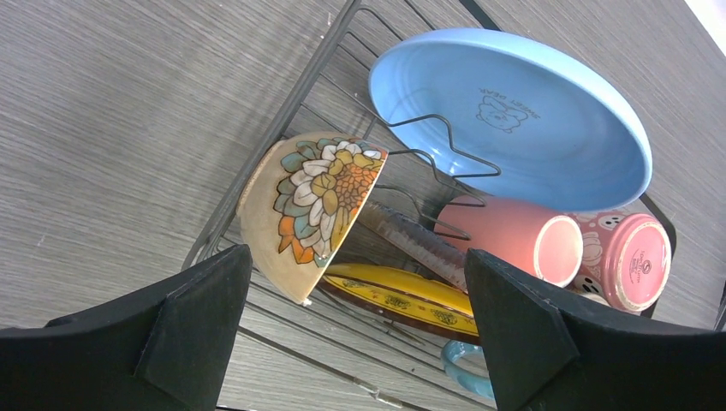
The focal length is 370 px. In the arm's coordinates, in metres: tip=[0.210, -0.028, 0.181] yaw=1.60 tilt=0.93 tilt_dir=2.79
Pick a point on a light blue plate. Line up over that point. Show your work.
Light blue plate: at (538, 115)
Going straight down, the gripper lands at: (318, 239)
Error right in the picture: about 0.156 m
Error up in the picture: about 0.077 m
Picture right, in the arm's axes = (cos(yaw), sin(yaw)) = (cos(1.60), sin(1.60)) = (-0.029, 1.000)
Picture up, in the arm's axes = (-sin(yaw), cos(yaw)) = (-1.000, -0.029)
Move = error right * picture right + error up * picture up = 0.156 * (-0.029, 1.000) + 0.077 * (-1.000, -0.029) = (-0.082, 0.154) m
New position = tip + move = (0.210, -0.028) + (-0.082, 0.154) = (0.128, 0.126) m
Distance to move = sqrt((-0.082)^2 + 0.154^2) = 0.174 m
Lined up already (within 0.02 m)? 0.174 >= 0.02, so no
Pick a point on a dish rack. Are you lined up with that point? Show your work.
Dish rack: at (306, 115)
Going straight down, the gripper lands at: (318, 239)
Error right in the picture: about 0.035 m, ignoring height (the point only appears left of the landing spot because of the viewpoint)
Error up in the picture: about 0.089 m
Picture right, in the arm's axes = (cos(yaw), sin(yaw)) = (cos(1.60), sin(1.60)) = (-0.029, 1.000)
Picture up, in the arm's axes = (-sin(yaw), cos(yaw)) = (-1.000, -0.029)
Move = error right * picture right + error up * picture up = 0.035 * (-0.029, 1.000) + 0.089 * (-1.000, -0.029) = (-0.090, 0.032) m
New position = tip + move = (0.210, -0.028) + (-0.090, 0.032) = (0.120, 0.004) m
Distance to move = sqrt((-0.090)^2 + 0.032^2) = 0.096 m
Lined up (within 0.02 m)? 0.096 >= 0.02, so no
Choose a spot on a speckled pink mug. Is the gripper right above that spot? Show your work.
Speckled pink mug: at (623, 271)
Going straight down, the gripper lands at: (318, 239)
Error right in the picture: about 0.257 m
Error up in the picture: about -0.040 m
Picture right, in the arm's axes = (cos(yaw), sin(yaw)) = (cos(1.60), sin(1.60)) = (-0.029, 1.000)
Picture up, in the arm's axes = (-sin(yaw), cos(yaw)) = (-1.000, -0.029)
Move = error right * picture right + error up * picture up = 0.257 * (-0.029, 1.000) + (-0.040) * (-1.000, -0.029) = (0.033, 0.258) m
New position = tip + move = (0.210, -0.028) + (0.033, 0.258) = (0.243, 0.230) m
Distance to move = sqrt(0.033^2 + 0.258^2) = 0.260 m
Lined up (within 0.02 m)? 0.260 >= 0.02, so no
